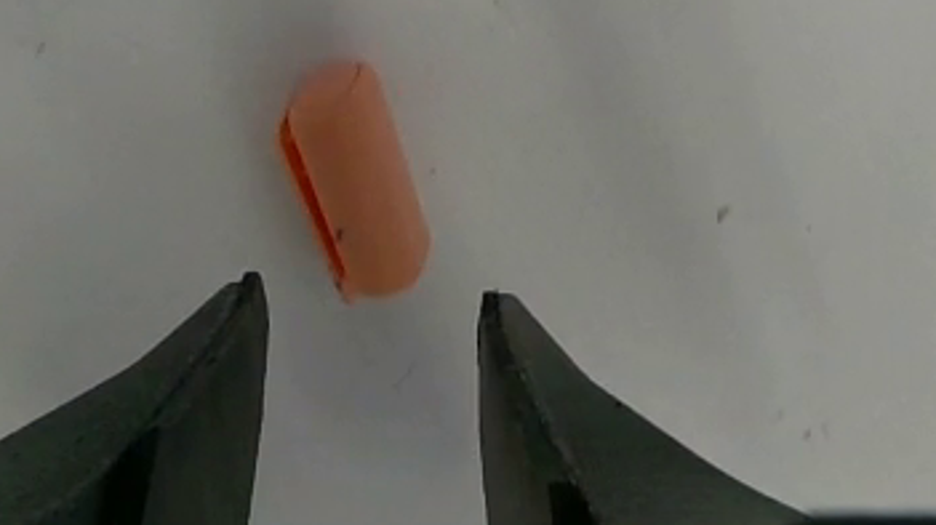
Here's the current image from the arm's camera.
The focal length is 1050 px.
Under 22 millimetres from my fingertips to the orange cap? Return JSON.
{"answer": false}
